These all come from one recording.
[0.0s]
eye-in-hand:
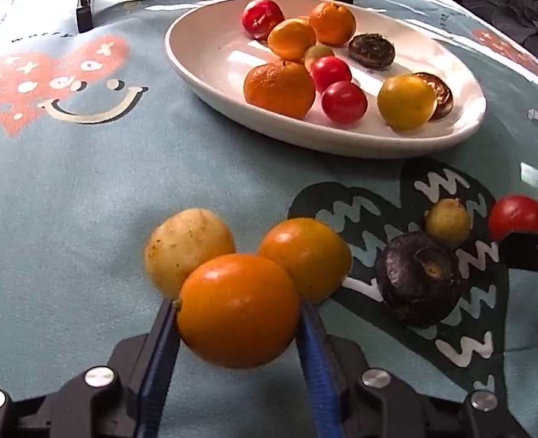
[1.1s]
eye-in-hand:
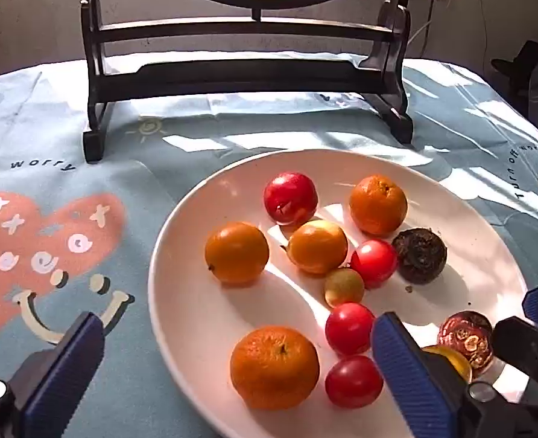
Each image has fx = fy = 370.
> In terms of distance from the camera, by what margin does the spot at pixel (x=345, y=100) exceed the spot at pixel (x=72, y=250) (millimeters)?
234 mm more distance.
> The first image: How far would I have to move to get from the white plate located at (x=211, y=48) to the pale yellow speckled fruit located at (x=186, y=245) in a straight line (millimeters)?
I'd say 214 mm.
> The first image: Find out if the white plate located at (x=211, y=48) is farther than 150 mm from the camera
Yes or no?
yes
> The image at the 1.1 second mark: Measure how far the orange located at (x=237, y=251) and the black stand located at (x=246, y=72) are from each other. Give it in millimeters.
Estimated: 248 mm.
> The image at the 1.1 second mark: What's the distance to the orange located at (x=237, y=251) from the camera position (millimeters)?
It's about 221 mm away.
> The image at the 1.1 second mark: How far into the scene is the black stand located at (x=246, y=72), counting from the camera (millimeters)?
About 389 mm.
